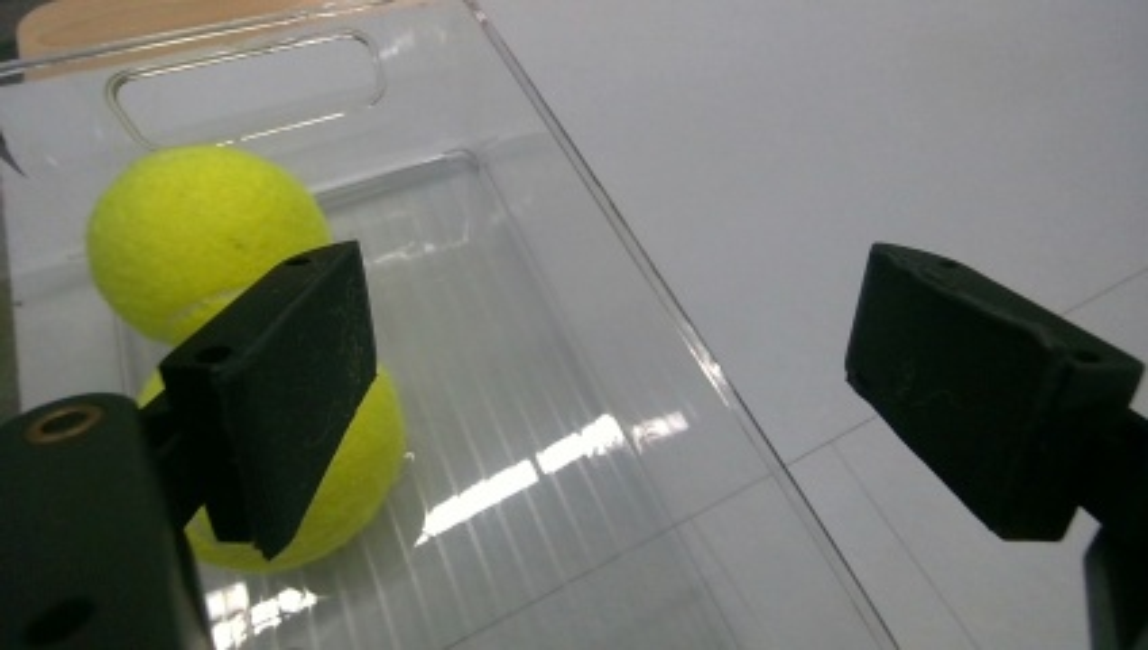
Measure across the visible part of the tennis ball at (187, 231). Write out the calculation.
Physical size: about 5.9 cm
Edge pixels: (101, 289), (281, 169)
Size in the image = sqrt((281 - 101)^2 + (289 - 169)^2) = 216 px
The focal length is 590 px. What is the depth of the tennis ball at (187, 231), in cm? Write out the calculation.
Depth = focal length * physical size / size in the image = 590 * 5.9 / 216 = 16.1 cm
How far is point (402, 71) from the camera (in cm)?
29.3
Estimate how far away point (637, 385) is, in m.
0.213
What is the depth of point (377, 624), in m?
0.171
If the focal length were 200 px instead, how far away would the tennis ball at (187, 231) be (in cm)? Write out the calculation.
Depth = focal length * physical size / size in the image = 200 * 5.9 / 216 = 5.5 cm
